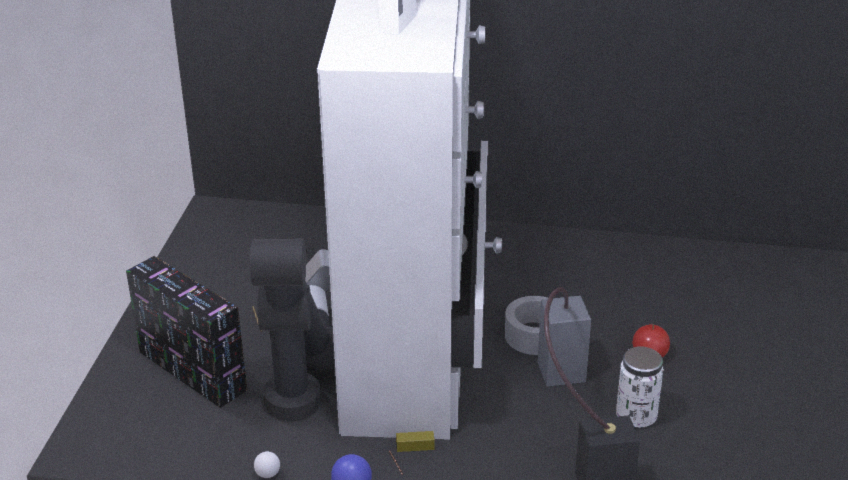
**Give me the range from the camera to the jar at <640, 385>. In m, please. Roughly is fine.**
2.0 m

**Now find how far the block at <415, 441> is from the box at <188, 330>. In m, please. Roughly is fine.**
0.4 m

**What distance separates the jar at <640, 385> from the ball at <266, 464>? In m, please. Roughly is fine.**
0.6 m

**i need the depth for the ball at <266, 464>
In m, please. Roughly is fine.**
1.9 m

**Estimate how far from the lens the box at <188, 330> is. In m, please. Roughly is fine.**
2.0 m

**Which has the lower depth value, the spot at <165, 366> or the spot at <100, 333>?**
the spot at <165, 366>

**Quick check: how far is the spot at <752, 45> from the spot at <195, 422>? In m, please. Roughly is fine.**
1.2 m

